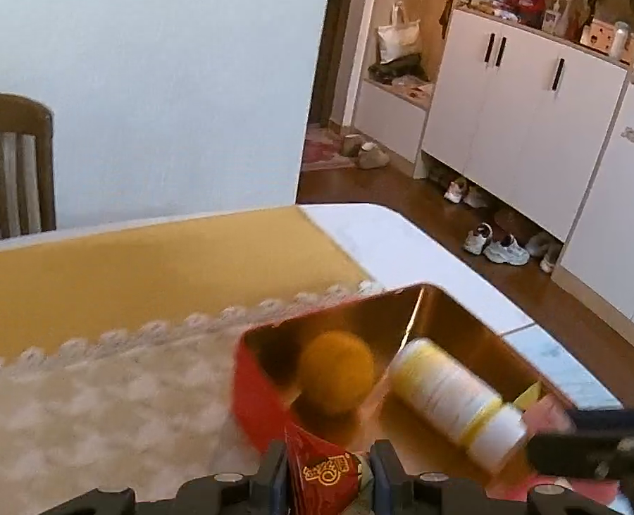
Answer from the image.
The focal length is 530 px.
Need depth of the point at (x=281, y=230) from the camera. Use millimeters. Looks like 577 millimeters.
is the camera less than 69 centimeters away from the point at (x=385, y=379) Yep
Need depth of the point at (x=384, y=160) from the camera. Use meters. Around 2.886 meters.
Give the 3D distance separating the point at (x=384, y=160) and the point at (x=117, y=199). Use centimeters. 191.1 centimeters or so.
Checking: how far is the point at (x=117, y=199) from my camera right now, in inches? Its depth is about 48.1 inches.
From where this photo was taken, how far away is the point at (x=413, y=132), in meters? Close to 2.764 meters.
